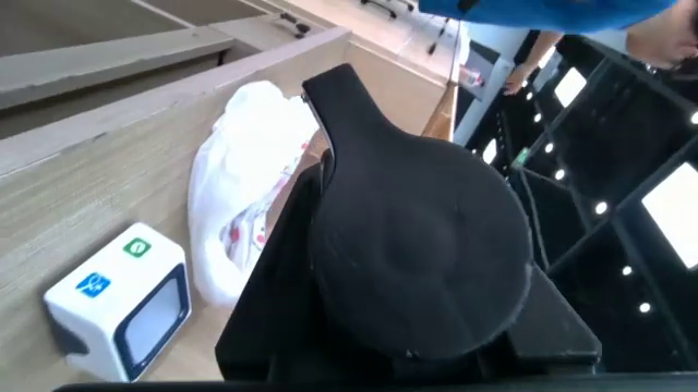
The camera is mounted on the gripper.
* **camera-nearest of the point at column 184, row 31 and the point at column 268, row 154:** point at column 268, row 154
* **measured depth of the point at column 27, row 280 (cm):** 24.3
* **nearer of the point at column 117, row 162 and the point at column 166, row 46:** point at column 117, row 162
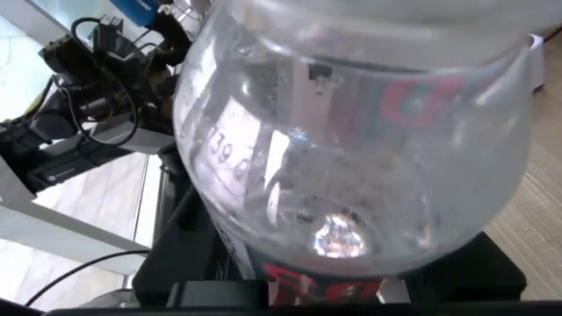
* **camera-nearest of the point at column 73, row 59 and the point at column 513, row 215:** point at column 513, row 215
* **measured depth of the point at column 557, row 154 (cm):** 28.3
* **nearer of the point at column 557, row 185 and the point at column 78, row 71:** point at column 557, row 185
